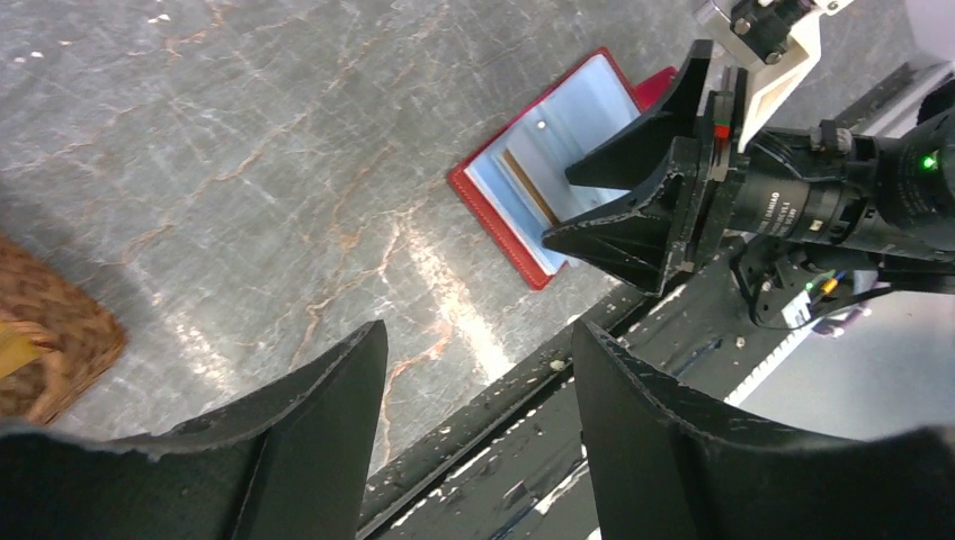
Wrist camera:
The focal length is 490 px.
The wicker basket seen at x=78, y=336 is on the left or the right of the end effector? left
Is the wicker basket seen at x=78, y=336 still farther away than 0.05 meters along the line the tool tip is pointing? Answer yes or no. no
